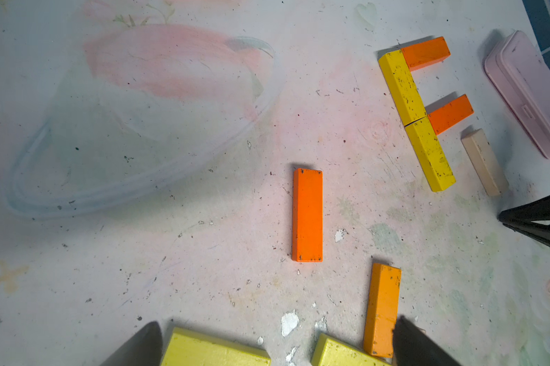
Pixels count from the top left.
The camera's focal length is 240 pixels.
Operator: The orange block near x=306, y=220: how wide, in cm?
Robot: 3.1 centimeters
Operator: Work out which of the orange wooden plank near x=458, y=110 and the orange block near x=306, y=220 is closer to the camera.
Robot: the orange block
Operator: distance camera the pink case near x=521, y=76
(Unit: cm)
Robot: 35.5 centimeters
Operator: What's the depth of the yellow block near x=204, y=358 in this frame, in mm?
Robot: 195 millimeters
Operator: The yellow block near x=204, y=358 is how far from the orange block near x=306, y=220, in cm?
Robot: 14.2 centimeters
